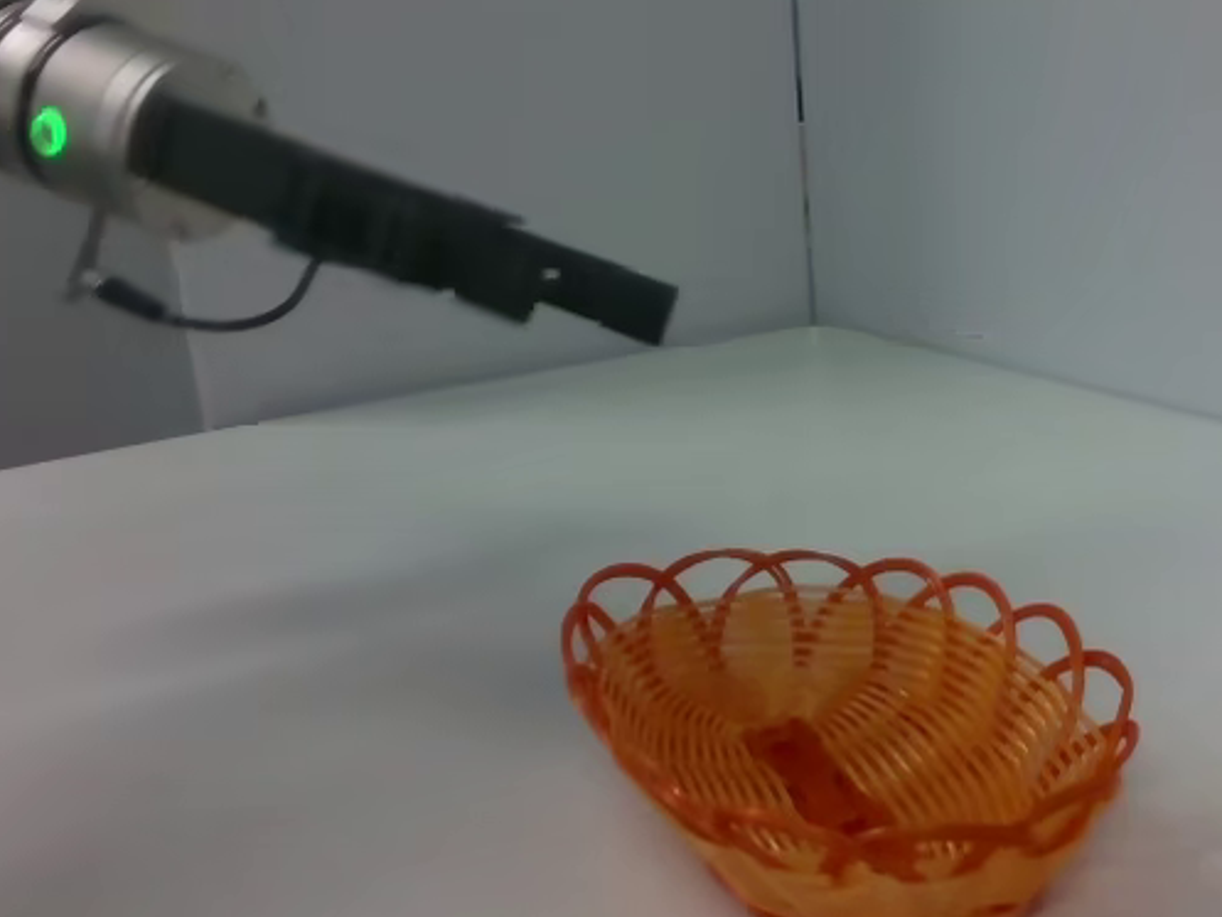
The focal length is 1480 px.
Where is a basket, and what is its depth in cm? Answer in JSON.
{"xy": [886, 778], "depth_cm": 38.2}
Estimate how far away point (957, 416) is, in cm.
76.1
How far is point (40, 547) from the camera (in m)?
0.650
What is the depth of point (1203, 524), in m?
0.578
